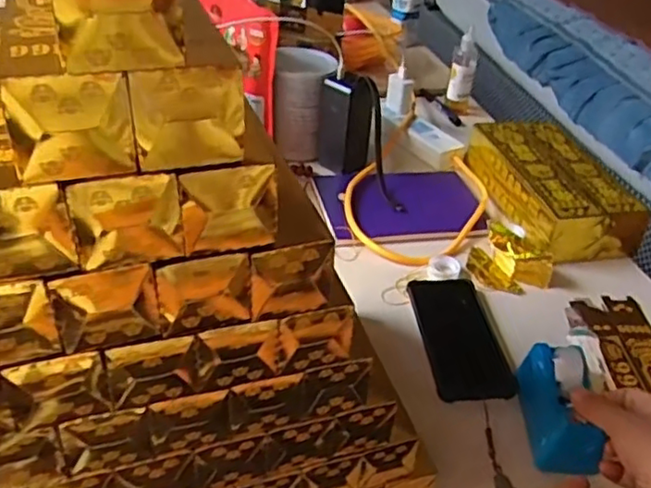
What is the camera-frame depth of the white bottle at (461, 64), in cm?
109.5
